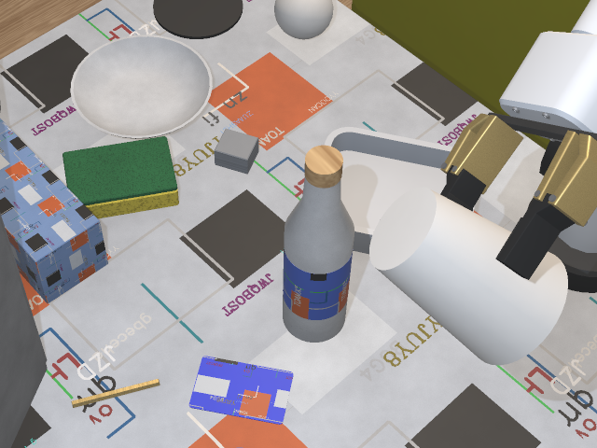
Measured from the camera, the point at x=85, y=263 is 106 cm away.
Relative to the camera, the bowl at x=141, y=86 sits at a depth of 123 cm.
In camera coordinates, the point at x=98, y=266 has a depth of 108 cm.
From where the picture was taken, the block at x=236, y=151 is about 115 cm away.
